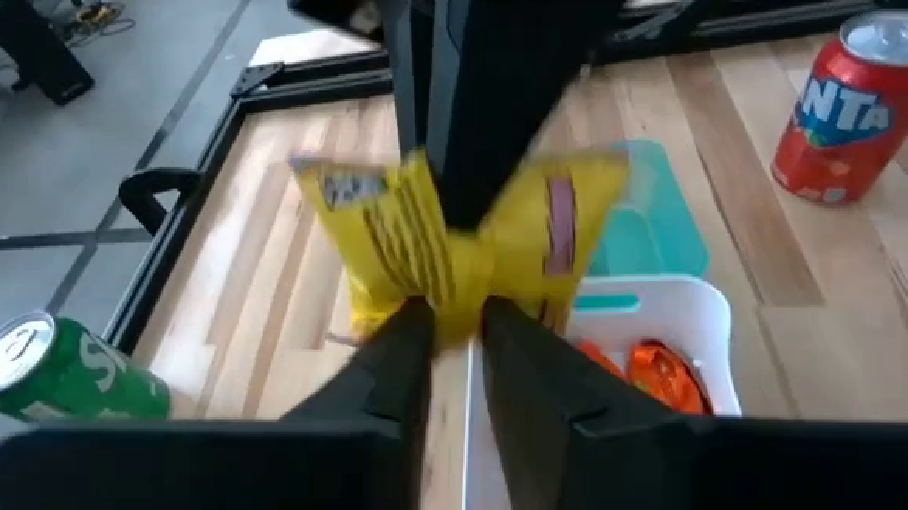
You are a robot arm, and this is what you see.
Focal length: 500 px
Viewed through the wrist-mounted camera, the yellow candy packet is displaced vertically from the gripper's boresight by 1.4 cm up.
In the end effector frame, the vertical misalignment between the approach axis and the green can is 12.6 cm down.
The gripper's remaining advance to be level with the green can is 15.8 cm.
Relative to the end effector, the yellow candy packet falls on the right.
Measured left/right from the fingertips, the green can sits 23.3 cm to the left.
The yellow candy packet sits 10.7 cm from the camera.
